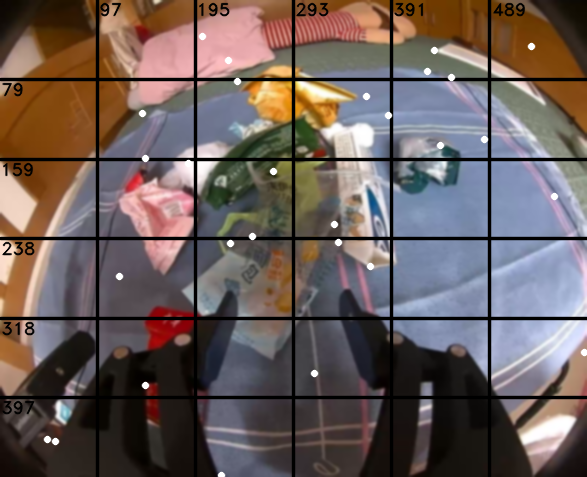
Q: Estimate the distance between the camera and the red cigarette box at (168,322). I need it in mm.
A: 147 mm
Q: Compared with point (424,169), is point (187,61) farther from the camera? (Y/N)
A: Y
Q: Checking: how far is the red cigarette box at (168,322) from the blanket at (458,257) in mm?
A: 244 mm
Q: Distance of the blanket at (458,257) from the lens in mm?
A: 156 mm
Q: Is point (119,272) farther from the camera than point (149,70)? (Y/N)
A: N
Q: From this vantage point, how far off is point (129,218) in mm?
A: 271 mm
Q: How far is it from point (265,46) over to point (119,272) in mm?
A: 801 mm
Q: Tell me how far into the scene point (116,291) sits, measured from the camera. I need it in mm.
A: 209 mm
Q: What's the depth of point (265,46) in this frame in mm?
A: 569 mm
